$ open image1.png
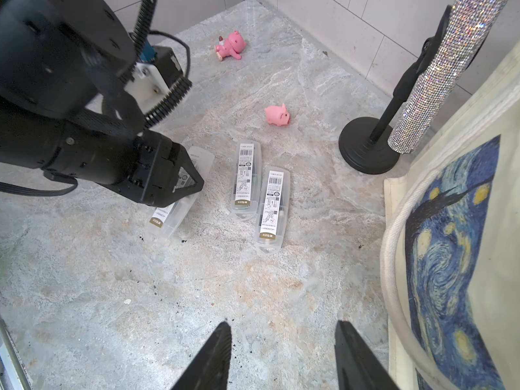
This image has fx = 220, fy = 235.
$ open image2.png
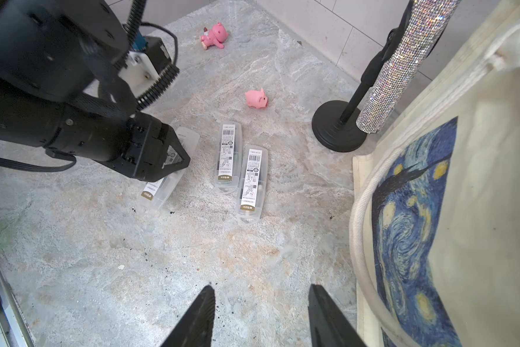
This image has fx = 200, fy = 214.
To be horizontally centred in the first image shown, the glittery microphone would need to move left.
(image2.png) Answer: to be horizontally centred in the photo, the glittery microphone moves left.
